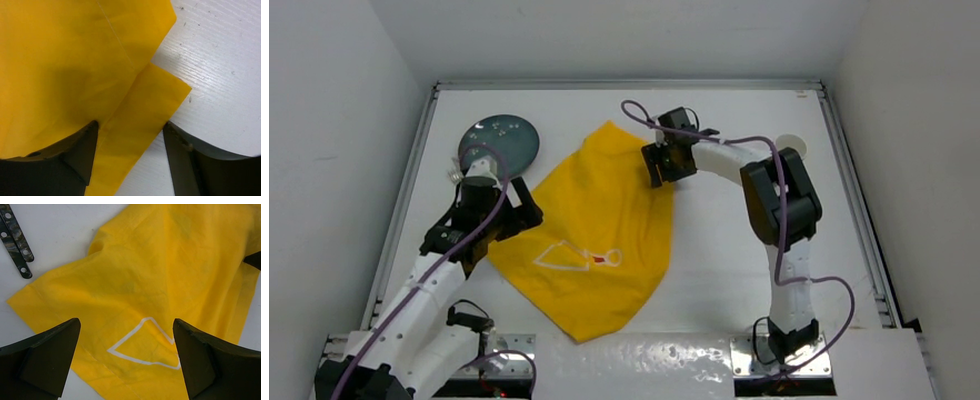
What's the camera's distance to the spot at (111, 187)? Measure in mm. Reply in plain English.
Roughly 175mm.
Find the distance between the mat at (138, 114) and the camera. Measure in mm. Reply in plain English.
It's 141mm away.
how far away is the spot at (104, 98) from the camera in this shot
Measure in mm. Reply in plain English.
I'd say 140mm.
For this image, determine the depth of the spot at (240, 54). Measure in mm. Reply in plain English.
Approximately 124mm.
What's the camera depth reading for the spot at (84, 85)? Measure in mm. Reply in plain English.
It's 137mm away.
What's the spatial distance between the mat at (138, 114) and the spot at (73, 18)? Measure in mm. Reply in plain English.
Approximately 91mm.
